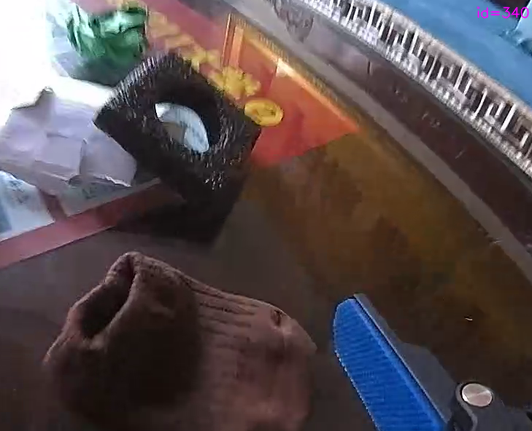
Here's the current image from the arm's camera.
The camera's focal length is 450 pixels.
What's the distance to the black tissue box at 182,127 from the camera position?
~20.9 cm

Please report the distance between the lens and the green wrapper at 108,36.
~24.7 cm

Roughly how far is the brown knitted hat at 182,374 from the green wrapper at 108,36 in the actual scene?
~20.7 cm

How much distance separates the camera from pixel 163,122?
~19.7 cm

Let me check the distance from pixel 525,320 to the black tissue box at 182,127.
~21.1 cm

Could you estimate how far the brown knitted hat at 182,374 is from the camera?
~13.9 cm

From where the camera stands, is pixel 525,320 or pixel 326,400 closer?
pixel 326,400

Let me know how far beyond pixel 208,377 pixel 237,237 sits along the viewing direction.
~6.3 cm

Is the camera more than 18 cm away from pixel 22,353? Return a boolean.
false

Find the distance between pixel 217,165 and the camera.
~19.9 cm

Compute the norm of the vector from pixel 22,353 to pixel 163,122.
~11.8 cm

